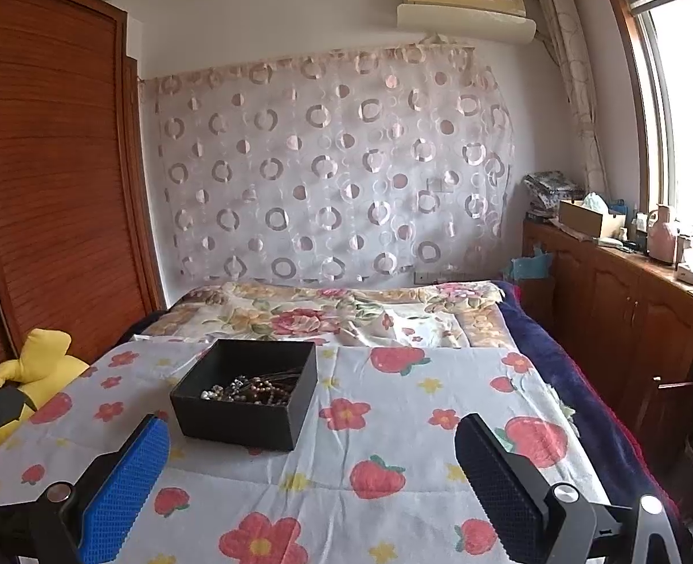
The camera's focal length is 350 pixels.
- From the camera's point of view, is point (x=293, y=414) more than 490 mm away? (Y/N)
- N
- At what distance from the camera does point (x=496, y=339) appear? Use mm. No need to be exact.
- approx. 1047 mm
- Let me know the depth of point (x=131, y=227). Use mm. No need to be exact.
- approx. 1227 mm
